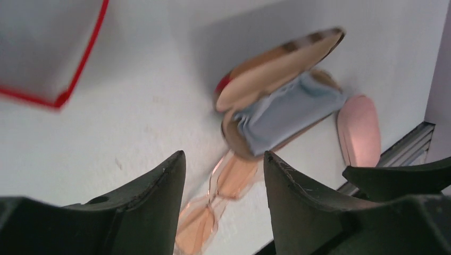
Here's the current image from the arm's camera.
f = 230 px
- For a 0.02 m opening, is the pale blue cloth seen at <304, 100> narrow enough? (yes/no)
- no
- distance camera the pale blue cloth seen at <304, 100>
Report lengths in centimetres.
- 26.5 cm
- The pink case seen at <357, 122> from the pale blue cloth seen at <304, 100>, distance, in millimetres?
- 119 mm
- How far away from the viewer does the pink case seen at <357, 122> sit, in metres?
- 0.327 m
